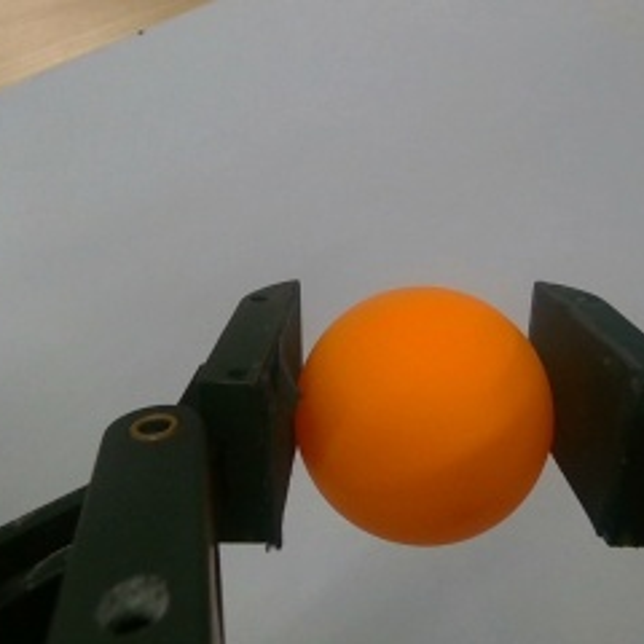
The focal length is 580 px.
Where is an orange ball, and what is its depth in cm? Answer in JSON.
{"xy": [425, 409], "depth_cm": 8.6}
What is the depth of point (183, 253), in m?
0.26
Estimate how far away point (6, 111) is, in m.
0.28
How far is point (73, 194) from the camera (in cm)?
26.7
